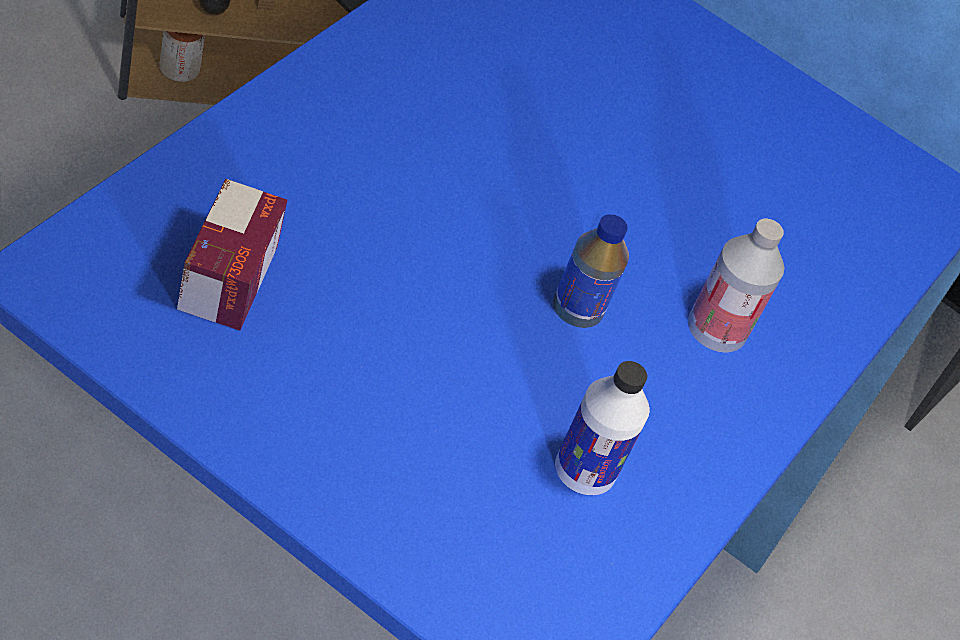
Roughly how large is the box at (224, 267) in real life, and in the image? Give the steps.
Real size ≈ 14.5 cm
Opposite edges: (203, 317), (259, 190)
Size in the image = √((259 - 203)² + (317 - 190)²) = 139 px
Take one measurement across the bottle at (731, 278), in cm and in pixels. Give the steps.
Real size ≈ 6.7 cm
Opposite edges: (712, 268), (768, 299)
Size in the image = √((768 - 712)² + (299 - 268)²) = 64 px
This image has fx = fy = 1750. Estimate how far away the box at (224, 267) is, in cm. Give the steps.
Depth = focal length × real size / size in the image = 1750 × 14.5 / 139 = 182.6 cm
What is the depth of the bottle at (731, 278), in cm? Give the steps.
Depth = focal length × real size / size in the image = 1750 × 6.7 / 64 = 183.2 cm
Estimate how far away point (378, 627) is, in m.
2.650
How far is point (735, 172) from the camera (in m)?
2.121
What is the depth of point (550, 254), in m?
1.962
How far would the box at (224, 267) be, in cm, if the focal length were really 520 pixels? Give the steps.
Depth = focal length × real size / size in the image = 520 × 14.5 / 139 = 54.2 cm
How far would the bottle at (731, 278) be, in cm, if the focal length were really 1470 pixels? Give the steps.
Depth = focal length × real size / size in the image = 1470 × 6.7 / 64 = 153.9 cm
